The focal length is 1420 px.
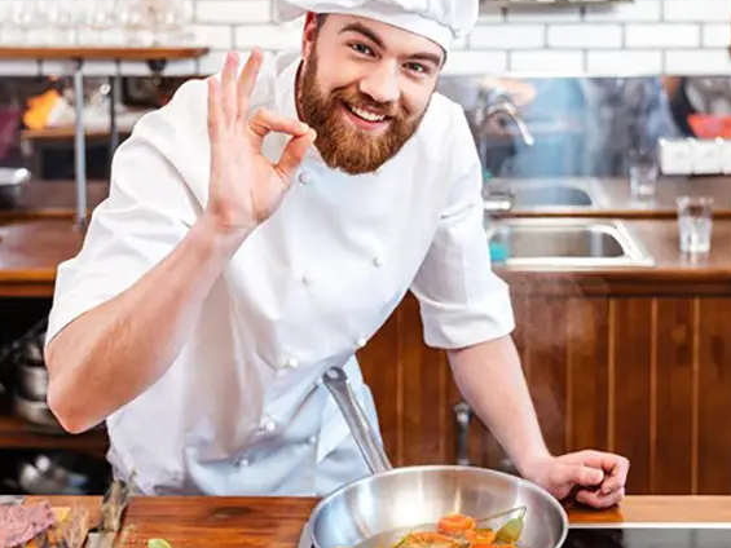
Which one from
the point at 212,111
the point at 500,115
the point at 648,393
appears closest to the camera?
the point at 212,111

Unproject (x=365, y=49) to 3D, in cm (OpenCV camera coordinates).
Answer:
(0, -37, 231)

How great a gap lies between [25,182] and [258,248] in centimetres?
253

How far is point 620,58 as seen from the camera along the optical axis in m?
4.79

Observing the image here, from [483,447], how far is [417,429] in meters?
0.23

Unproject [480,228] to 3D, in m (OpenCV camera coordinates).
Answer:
(0.23, -0.09, 2.84)

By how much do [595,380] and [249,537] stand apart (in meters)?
2.09

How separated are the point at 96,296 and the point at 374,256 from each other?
0.62 metres

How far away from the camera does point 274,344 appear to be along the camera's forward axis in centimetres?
258

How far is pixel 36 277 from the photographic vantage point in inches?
158

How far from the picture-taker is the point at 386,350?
160 inches

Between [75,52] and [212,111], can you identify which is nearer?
[212,111]

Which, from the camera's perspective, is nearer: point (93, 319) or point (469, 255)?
point (93, 319)

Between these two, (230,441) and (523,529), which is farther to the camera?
(230,441)

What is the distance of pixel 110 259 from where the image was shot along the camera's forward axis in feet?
7.49

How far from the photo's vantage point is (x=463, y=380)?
2.80 metres

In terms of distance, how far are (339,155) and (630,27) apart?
2.65 meters

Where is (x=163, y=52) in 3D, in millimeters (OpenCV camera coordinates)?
(-648, -713, 4572)

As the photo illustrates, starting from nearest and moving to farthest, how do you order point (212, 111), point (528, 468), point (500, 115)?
point (212, 111) → point (528, 468) → point (500, 115)

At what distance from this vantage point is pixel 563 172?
15.8 ft

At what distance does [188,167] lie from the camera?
2416mm

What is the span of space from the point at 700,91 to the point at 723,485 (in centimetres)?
142

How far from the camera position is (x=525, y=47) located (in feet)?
15.7
